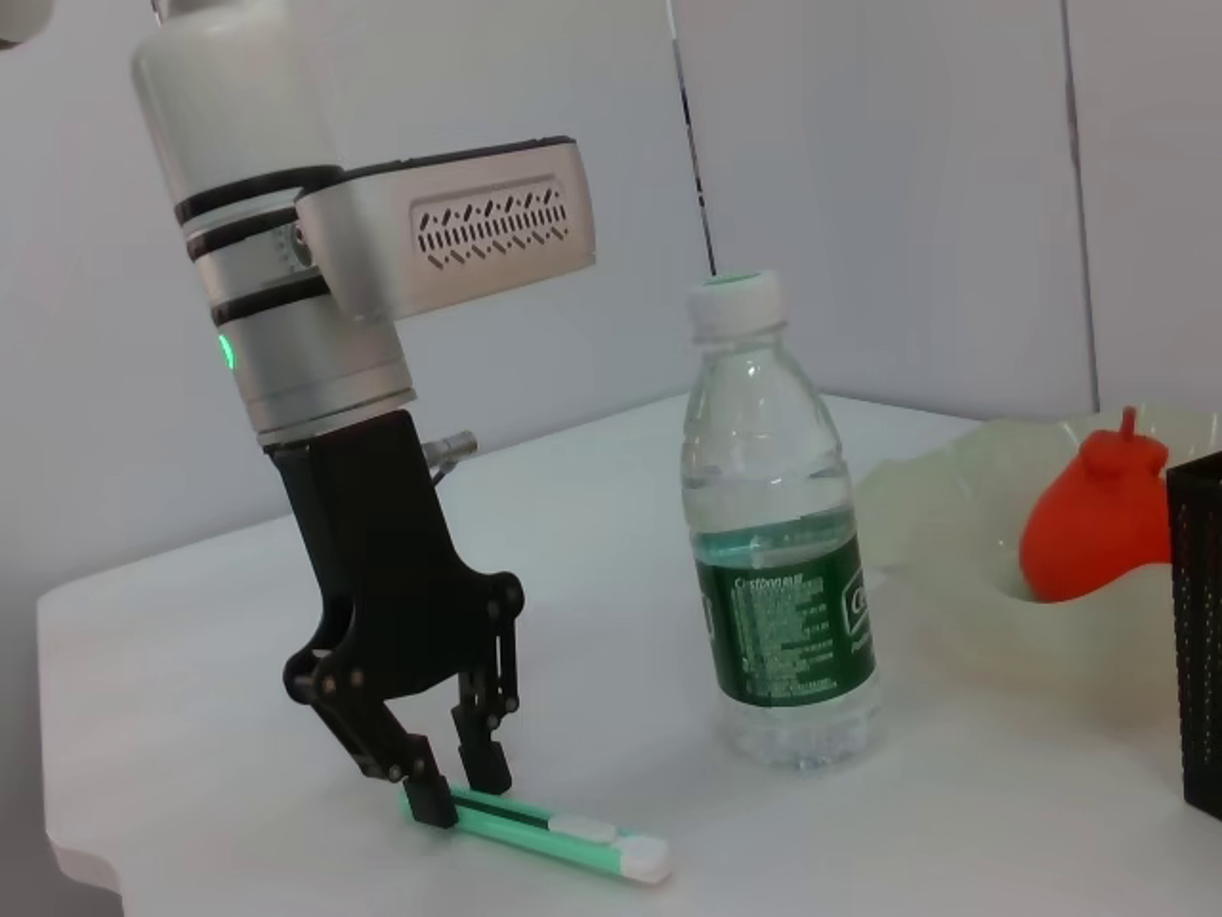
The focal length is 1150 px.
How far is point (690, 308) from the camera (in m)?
0.40
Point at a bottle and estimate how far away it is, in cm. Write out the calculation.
Location: (766, 476)
Opposite edges: (737, 278), (805, 768)
Size in the image = √((805 - 737)² + (768 - 278)²) = 495 px
Physical size ≈ 17.5 cm
Depth = focal length · physical size / size in the image = 1150 · 17.5 / 495 = 40.7 cm
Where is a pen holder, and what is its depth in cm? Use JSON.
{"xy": [1194, 486], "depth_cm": 32.5}
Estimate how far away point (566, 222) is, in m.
0.36
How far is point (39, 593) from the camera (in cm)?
83.6
